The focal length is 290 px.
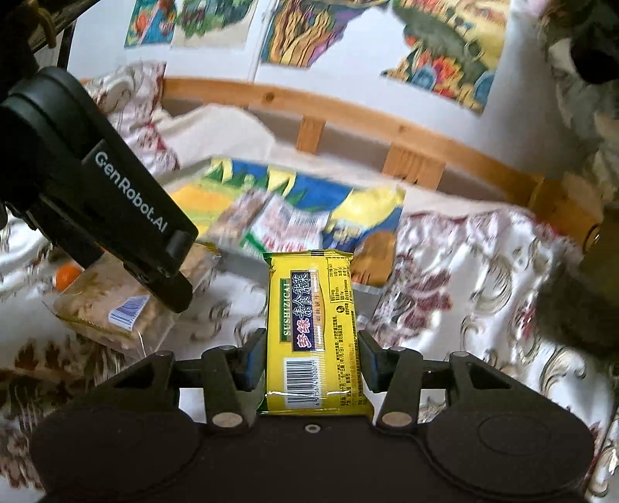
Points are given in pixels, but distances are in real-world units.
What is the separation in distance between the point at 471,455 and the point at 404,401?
24mm

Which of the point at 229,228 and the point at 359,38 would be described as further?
the point at 359,38

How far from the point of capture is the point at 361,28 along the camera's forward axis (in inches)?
18.51

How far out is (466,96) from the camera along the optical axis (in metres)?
0.481

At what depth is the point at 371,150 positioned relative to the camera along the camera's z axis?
0.557 metres

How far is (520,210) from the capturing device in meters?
0.394

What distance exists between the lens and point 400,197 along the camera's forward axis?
42.9 centimetres

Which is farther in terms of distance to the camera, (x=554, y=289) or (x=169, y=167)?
(x=169, y=167)

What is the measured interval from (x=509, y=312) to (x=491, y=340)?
3.7cm

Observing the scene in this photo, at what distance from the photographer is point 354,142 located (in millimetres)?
559

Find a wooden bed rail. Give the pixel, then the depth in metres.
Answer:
(387, 128), 0.509 metres

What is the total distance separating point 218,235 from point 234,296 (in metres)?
0.074

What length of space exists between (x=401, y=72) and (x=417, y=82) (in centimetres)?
4.0

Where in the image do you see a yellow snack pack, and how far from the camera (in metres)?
(313, 325), 0.143 metres

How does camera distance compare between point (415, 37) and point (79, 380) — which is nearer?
point (79, 380)

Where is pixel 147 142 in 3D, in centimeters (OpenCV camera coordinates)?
(-31.3, -23.7, 44.4)

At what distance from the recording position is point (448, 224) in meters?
0.424

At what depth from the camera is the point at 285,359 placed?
13.2 cm

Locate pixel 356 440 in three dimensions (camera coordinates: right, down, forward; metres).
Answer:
(0.009, 0.035, 0.050)
